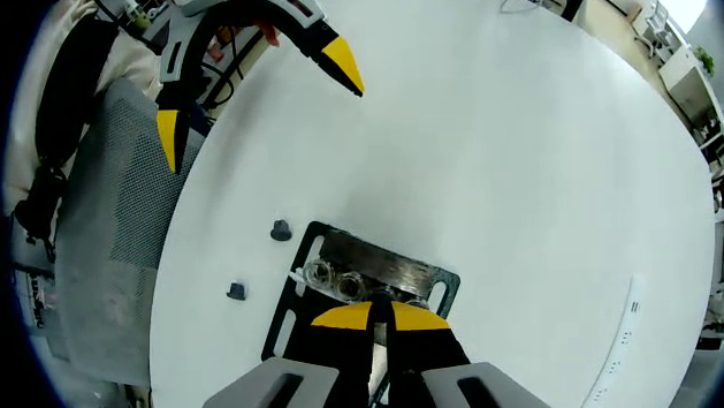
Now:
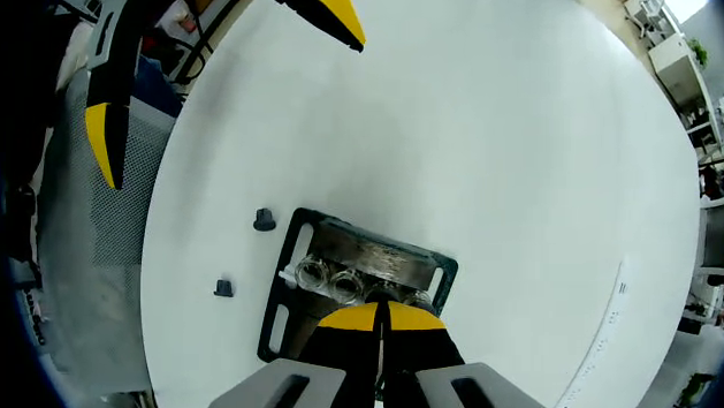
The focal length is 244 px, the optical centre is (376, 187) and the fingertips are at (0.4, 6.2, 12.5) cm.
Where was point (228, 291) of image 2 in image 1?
[241, 294]
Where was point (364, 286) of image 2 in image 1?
[366, 288]
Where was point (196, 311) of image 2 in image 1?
[206, 313]
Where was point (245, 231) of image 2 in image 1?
[262, 239]
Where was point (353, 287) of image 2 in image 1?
[356, 289]
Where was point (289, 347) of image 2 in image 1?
[292, 349]
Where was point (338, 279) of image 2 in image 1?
[343, 280]
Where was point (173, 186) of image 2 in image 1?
[197, 196]
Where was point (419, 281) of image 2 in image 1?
[419, 287]
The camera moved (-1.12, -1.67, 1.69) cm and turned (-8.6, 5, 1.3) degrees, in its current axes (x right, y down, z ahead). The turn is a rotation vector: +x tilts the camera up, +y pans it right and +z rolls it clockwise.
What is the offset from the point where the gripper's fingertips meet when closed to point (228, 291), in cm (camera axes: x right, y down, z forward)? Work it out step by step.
In image 1: (241, 294)
Lens distortion: noticeable, but triangulation still works here
Without the rotation = (241, 294) rotated by (8.6, -5, -1.3) degrees = (222, 260)
Disparity in y = 260 - 291 = -31 px
Pixels from centre = 260 - 187 = 73 px
Depth = (focal length * move down - pixels from centre * move ahead) / disparity = (244 * (-1.67) - 73 * 1.69) / (-31) = (-407.48 - 123.37) / (-31) = -530.85 / (-31) = 17.1 cm
Right of the camera ≈ -12.9 cm
Down from the camera ≈ 9.1 cm
Offset = (right, down, depth) - fingertips = (-12.9, 9.1, 17.1) - (0.4, 6.2, 12.5) = (-13.3, 2.9, 4.6) cm
Between the fingers? no
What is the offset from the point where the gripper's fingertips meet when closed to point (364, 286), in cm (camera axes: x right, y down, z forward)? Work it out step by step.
In image 1: (366, 288)
Lens distortion: small
Without the rotation = (366, 288) rotated by (8.6, -5, -1.3) degrees = (347, 248)
Disparity in y = 248 - 286 = -38 px
Pixels from centre = 248 - 187 = 61 px
Depth = (focal length * move down - pixels from centre * move ahead) / disparity = (244 * (-1.67) - 61 * 1.69) / (-38) = (-407.48 - 103.09) / (-38) = -510.57 / (-38) = 13.4 cm
Right of the camera ≈ -0.7 cm
Down from the camera ≈ 5.7 cm
Offset = (right, down, depth) - fingertips = (-0.7, 5.7, 13.4) - (0.4, 6.2, 12.5) = (-1.1, -0.5, 0.9) cm
Between the fingers? maybe
